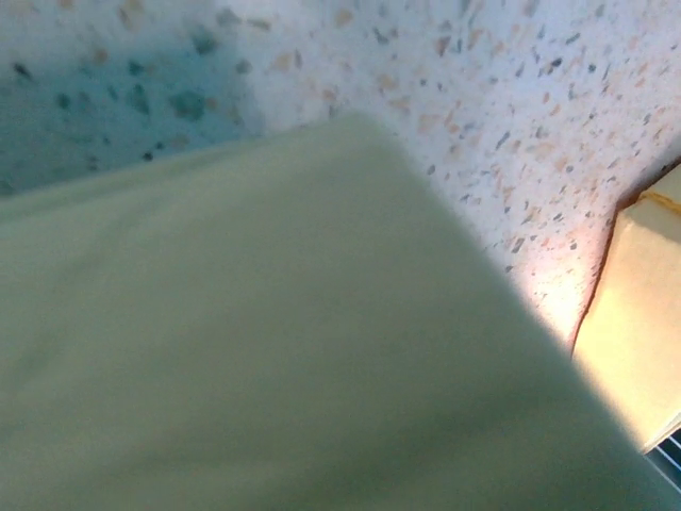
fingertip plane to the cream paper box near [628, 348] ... 5.1 centimeters
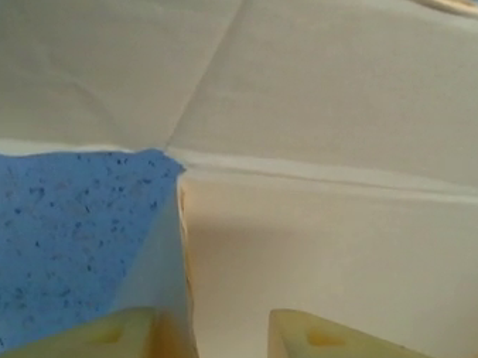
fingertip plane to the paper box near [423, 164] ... 2.6 centimeters
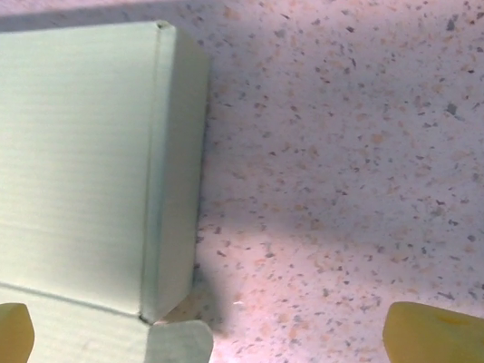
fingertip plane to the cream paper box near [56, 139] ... 6.2 centimeters
